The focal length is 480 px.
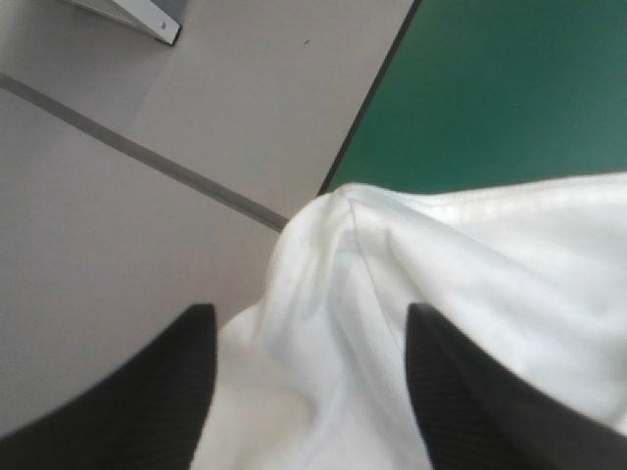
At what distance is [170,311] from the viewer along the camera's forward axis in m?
0.279

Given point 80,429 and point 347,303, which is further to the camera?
point 347,303

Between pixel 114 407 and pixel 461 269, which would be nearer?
pixel 114 407

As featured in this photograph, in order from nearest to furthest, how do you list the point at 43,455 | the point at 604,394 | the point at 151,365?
the point at 43,455 → the point at 151,365 → the point at 604,394

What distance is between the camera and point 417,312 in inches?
4.32

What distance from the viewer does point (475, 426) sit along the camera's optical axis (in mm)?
76

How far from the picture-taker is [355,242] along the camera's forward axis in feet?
0.666

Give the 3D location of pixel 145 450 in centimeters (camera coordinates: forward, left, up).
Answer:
(7.3, 2.5, -3.6)

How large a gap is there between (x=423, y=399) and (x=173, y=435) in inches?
2.01

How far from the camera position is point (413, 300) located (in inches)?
7.62

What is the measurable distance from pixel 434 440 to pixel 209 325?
0.053 meters

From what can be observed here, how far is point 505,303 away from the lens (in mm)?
182

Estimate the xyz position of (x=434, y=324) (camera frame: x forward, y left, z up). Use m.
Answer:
(0.103, -0.027, -0.024)

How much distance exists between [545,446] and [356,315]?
0.137m

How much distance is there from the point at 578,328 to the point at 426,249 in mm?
59

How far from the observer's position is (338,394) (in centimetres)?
19.9

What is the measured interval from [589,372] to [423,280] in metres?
0.065

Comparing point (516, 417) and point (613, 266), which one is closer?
point (516, 417)

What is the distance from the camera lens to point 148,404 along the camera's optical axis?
75 millimetres

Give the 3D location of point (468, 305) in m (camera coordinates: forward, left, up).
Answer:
(0.185, -0.061, -0.036)

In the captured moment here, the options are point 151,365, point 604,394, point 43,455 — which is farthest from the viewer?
point 604,394

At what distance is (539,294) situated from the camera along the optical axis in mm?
178
